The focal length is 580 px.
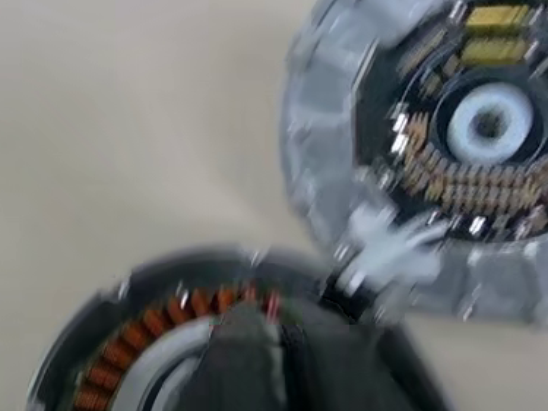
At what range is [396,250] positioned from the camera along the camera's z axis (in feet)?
0.452

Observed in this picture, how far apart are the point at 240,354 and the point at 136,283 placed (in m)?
0.063

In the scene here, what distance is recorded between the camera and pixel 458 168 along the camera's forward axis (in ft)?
0.446

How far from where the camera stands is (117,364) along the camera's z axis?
0.404ft

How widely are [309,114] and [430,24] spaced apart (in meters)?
0.031

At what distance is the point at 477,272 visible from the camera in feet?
0.446

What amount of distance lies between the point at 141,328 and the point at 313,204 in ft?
0.164

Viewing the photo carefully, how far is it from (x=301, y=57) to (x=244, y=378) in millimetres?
84

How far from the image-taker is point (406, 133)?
0.449 ft

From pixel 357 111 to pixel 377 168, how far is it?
0.045 feet

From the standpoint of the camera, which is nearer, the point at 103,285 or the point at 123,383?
the point at 123,383

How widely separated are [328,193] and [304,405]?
0.077 m

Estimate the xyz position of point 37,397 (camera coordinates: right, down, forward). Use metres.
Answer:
(-0.048, 0.039, 0.110)

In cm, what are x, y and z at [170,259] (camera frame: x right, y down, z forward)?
(-2.5, 1.3, 13.6)

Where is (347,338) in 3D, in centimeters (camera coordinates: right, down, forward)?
(1.0, 1.8, 7.7)

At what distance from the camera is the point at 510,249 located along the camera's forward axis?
13.5cm

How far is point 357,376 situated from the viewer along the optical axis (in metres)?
0.069

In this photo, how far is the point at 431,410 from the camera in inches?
5.02

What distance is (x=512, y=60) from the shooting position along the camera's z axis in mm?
129
